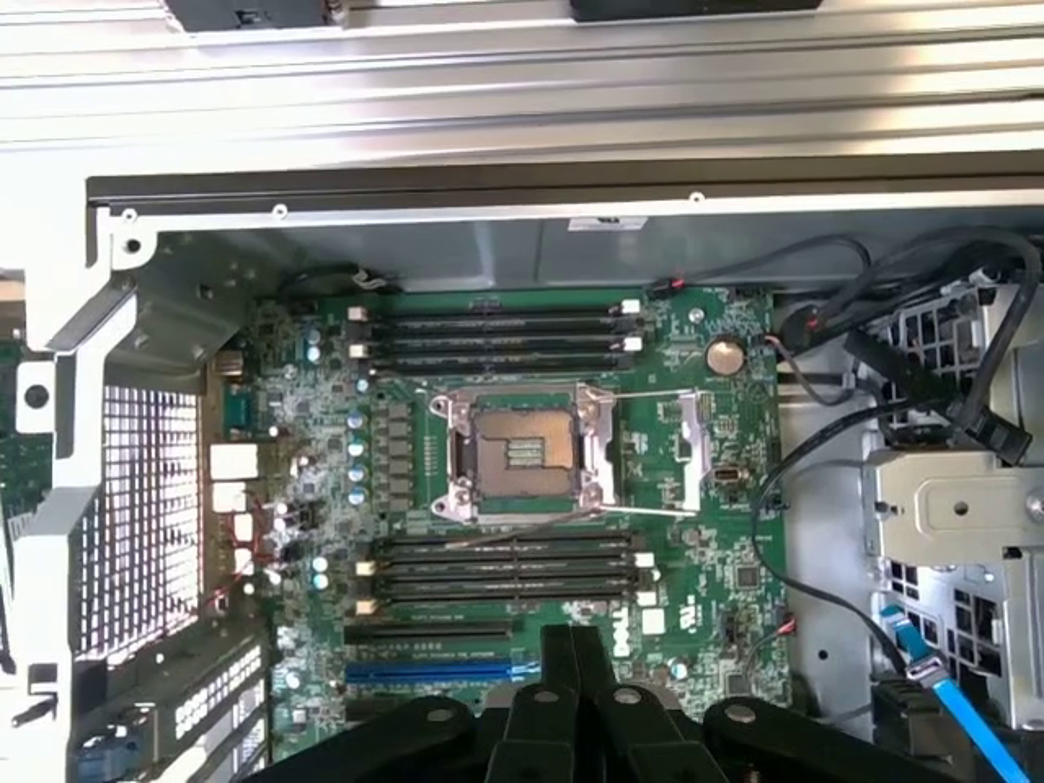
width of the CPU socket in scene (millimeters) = 88
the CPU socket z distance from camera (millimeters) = 357
